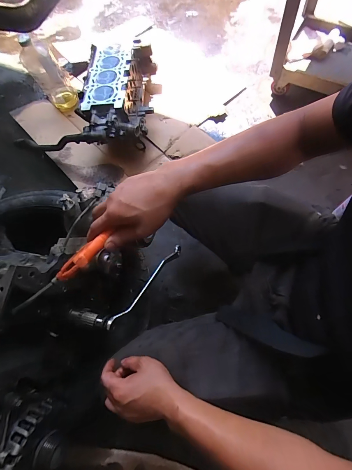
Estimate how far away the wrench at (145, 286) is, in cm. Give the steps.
Opposite edges: (181, 248), (106, 329)
True size across the view: about 26.3 cm
Size in the image = sqrt((181 - 106)^2 + (329 - 248)^2) = 110 px
Focal length: about 260 px
Distance = focal length * true size / size in the image = 260 * 26.3 / 110 = 62.2 cm
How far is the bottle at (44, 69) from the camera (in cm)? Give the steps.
Opposite edges: (18, 34), (75, 108)
True size across the view: about 36.0 cm
Size in the image = sqrt((75 - 18)^2 + (108 - 34)^2) = 93 px
Distance = focal length * true size / size in the image = 260 * 36.0 / 93 = 100.6 cm
